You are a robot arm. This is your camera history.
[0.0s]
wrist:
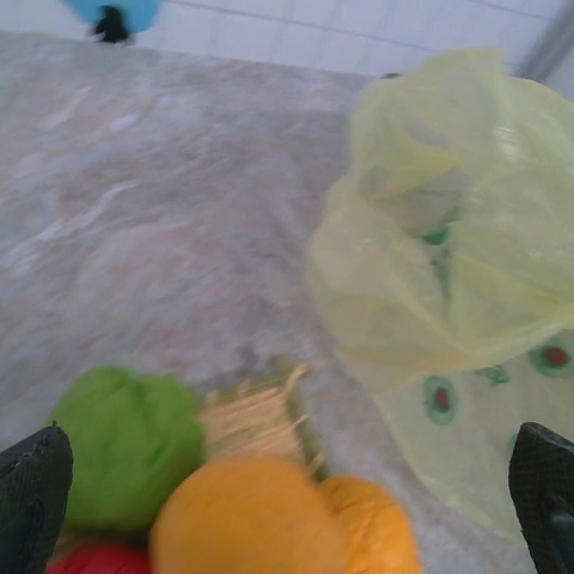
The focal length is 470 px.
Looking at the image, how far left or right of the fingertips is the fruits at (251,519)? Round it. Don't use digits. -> One centimetre left
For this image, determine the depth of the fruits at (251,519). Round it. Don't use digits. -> Fifteen centimetres
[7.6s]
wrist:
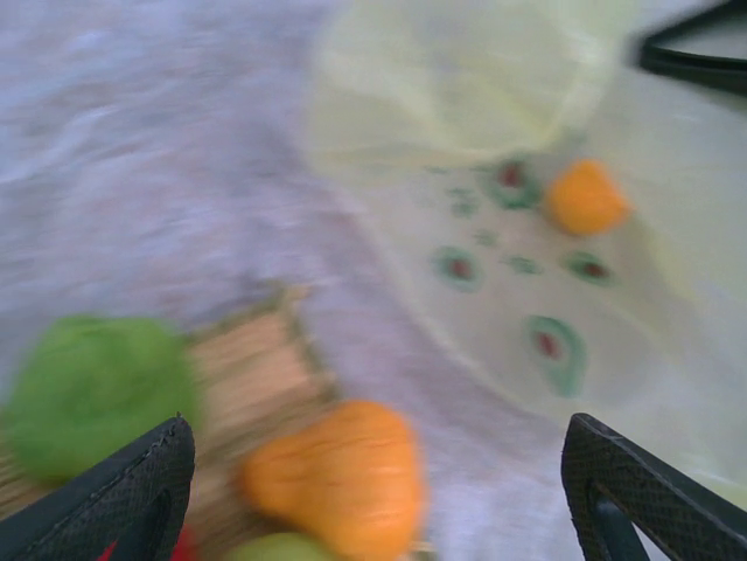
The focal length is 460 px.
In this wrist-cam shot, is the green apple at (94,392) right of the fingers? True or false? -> False
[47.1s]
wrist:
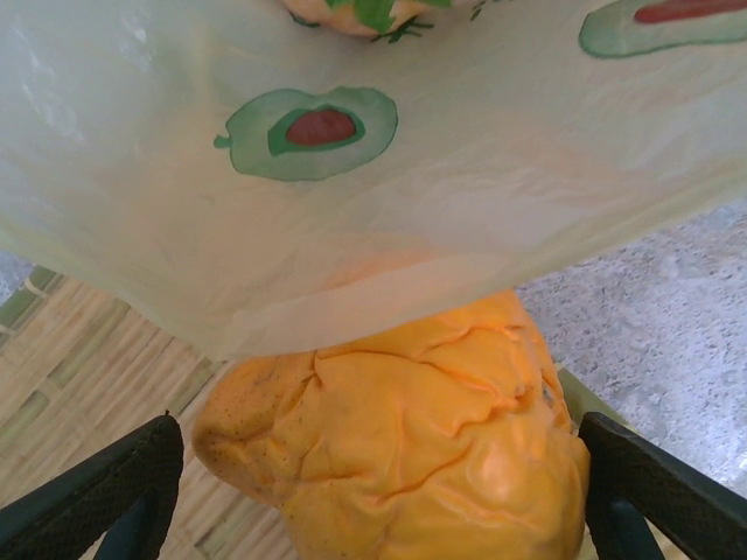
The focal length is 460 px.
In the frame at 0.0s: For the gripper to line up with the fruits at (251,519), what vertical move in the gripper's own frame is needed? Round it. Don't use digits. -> Six centimetres down
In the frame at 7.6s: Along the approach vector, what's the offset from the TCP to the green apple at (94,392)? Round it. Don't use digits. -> Five centimetres
